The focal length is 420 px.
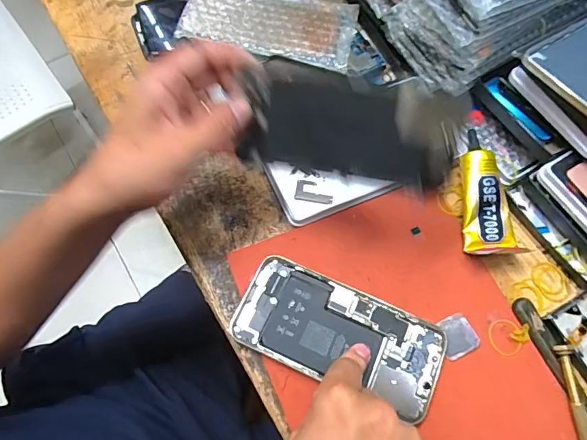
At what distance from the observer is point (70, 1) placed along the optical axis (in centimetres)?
46.4

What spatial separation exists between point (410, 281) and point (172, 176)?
212mm

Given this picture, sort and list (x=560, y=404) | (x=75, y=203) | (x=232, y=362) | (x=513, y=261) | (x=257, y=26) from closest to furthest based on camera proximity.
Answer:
(x=75, y=203), (x=560, y=404), (x=513, y=261), (x=257, y=26), (x=232, y=362)

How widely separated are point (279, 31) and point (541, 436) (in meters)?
0.42

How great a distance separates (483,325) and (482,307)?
0.01 meters

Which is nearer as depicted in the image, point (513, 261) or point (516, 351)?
point (516, 351)

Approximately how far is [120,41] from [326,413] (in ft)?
1.38

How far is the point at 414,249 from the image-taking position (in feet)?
1.22

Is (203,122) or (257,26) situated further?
(257,26)

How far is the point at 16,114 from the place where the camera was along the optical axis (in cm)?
73.5

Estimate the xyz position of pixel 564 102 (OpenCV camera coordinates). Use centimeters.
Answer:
(20.7, -9.0, 32.9)

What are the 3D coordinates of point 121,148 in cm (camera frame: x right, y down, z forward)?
(-11.2, -4.7, 27.3)

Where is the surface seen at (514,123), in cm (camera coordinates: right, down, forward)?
(20.1, -8.8, 39.1)

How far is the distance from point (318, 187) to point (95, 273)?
2.787 feet

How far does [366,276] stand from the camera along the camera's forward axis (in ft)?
1.18

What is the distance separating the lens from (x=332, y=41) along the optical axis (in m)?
0.43

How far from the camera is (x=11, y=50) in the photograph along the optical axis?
2.570ft

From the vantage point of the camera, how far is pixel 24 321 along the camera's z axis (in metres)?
0.33

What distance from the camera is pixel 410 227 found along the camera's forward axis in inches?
14.90

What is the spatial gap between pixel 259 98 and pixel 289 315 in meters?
0.17

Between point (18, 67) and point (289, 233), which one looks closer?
point (289, 233)

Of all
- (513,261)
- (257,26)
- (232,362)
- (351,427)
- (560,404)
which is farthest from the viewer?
(232,362)

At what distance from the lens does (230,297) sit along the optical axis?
0.36 m
